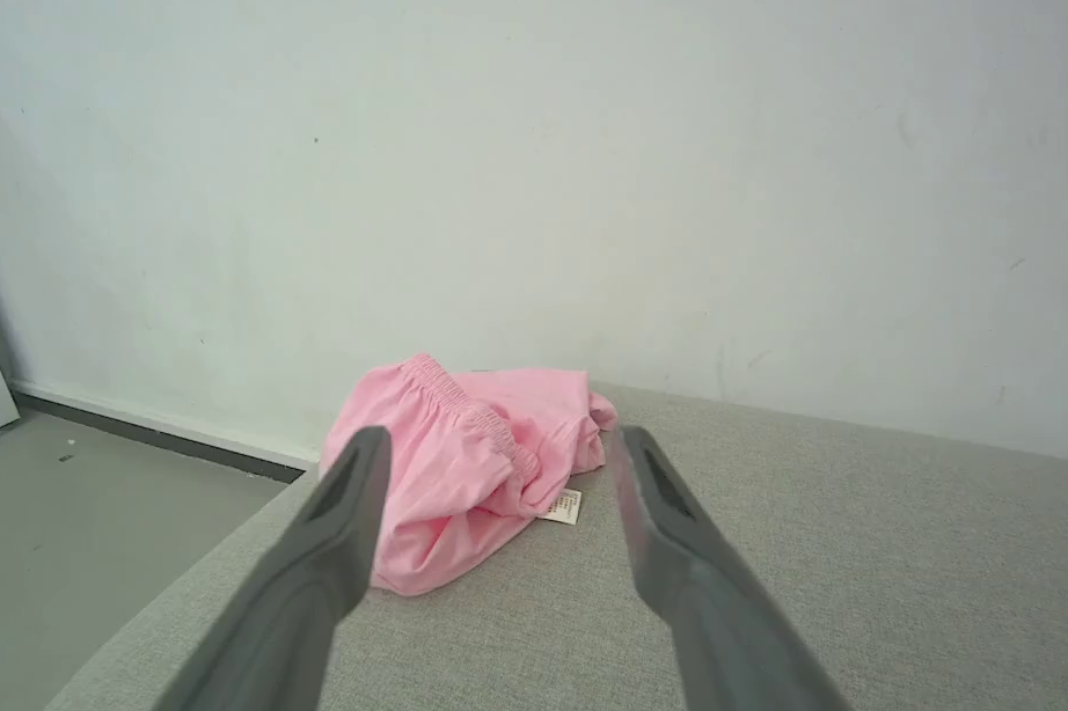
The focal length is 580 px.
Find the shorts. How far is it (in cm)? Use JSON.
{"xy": [468, 468], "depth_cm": 30.6}
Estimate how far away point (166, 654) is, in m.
0.30
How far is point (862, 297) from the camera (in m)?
0.56
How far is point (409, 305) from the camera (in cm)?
77.1
